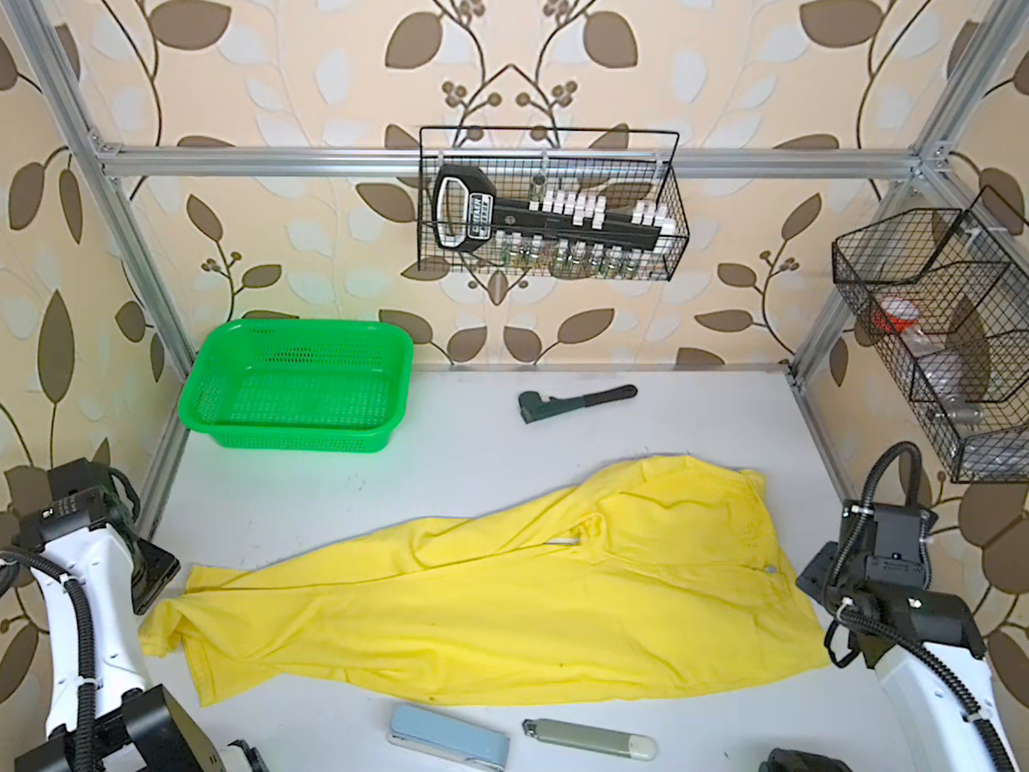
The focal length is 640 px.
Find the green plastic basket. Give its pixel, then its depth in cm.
(265, 385), 120.5 cm
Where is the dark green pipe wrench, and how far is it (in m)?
(532, 407), 1.156 m
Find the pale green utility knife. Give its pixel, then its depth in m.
(600, 740), 0.811 m
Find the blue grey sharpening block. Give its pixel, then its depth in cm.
(415, 725), 78.7 cm
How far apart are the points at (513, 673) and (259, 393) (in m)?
0.680
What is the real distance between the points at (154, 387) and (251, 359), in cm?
17.8
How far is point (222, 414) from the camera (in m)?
1.150
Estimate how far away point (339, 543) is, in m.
0.981
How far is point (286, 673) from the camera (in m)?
0.869
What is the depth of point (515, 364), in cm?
126.3
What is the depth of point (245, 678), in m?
0.873
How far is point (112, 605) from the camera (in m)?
0.479
